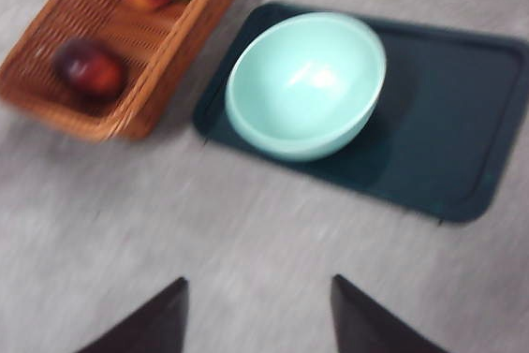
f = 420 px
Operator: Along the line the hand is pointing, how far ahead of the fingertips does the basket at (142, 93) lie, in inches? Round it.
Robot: 11 in
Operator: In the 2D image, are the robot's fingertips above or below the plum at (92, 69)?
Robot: below
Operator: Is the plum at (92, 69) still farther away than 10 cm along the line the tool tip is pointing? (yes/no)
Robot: yes
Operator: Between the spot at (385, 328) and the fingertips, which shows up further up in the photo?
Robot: the fingertips
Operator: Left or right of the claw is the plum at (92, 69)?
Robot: left
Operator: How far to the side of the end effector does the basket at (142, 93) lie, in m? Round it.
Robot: 0.10 m left
